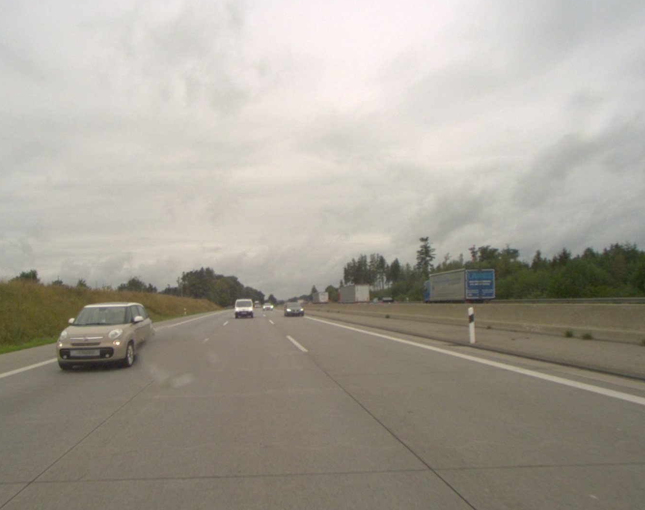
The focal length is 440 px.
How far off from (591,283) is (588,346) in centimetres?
6257

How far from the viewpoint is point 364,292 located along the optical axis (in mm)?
77992

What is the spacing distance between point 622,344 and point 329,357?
6.80 metres

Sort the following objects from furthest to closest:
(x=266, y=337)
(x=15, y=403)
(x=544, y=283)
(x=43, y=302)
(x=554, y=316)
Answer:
(x=544, y=283) → (x=43, y=302) → (x=266, y=337) → (x=554, y=316) → (x=15, y=403)

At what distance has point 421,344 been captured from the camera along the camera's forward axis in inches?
595

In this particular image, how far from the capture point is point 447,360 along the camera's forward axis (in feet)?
37.2

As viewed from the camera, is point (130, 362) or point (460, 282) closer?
point (130, 362)

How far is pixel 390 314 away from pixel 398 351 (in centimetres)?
1522

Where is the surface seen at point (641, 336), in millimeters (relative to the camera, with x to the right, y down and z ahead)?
(6942, 1900, 11095)

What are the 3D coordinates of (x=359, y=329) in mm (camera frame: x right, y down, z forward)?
(1674, 3856, 23039)

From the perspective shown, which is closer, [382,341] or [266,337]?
[382,341]

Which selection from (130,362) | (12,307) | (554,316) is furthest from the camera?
(12,307)

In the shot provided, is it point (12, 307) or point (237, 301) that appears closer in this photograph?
point (12, 307)

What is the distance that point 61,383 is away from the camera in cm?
855

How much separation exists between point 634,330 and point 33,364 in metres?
15.6

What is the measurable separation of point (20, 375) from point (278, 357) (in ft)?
22.4

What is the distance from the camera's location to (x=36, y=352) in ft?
48.0

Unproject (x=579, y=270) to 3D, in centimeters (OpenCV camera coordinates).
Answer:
(3539, 277, 7038)

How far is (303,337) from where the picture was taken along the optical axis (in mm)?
18583

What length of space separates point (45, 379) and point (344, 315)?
2971 cm

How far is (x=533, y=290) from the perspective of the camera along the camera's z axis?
266 feet

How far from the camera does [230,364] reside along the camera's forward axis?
1120 centimetres

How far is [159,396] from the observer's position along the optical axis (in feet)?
24.0
